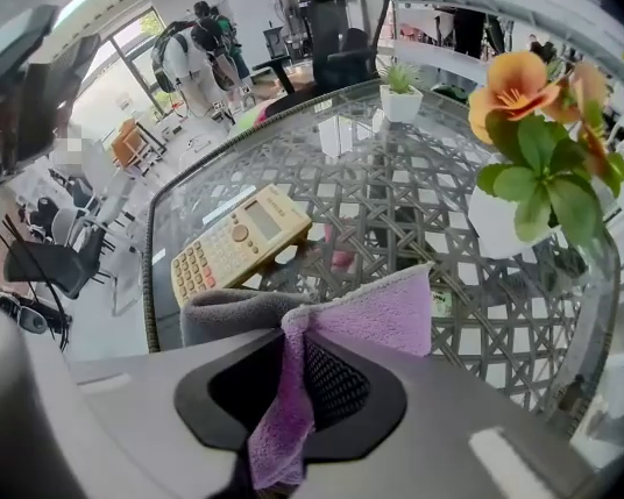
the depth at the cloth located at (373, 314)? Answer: ~11.6 cm.
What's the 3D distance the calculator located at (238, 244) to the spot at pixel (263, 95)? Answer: ~305.5 cm.
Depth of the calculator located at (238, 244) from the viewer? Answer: ~15.2 cm.
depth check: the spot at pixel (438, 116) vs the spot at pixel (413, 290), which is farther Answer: The spot at pixel (438, 116).
